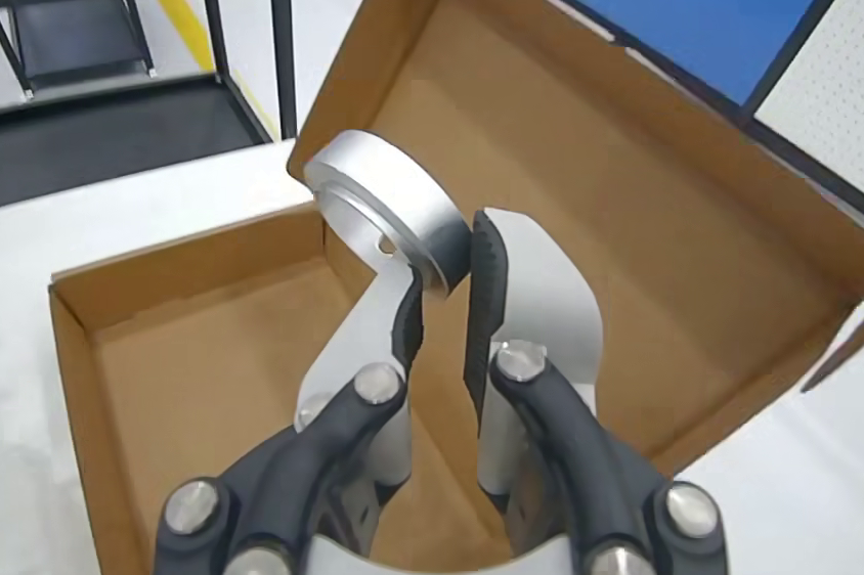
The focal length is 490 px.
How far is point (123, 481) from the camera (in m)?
0.304
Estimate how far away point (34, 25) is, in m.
1.338
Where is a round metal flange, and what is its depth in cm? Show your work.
Pixel: (383, 206)
Endpoints: (325, 148), (459, 281)
Size in the image = √((459 - 325)² + (281 - 148)²) = 189 px
Actual size ≈ 4.5 cm
Distance = focal length · actual size / size in the image = 490 · 4.5 / 189 = 11.7 cm
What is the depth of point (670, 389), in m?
0.223
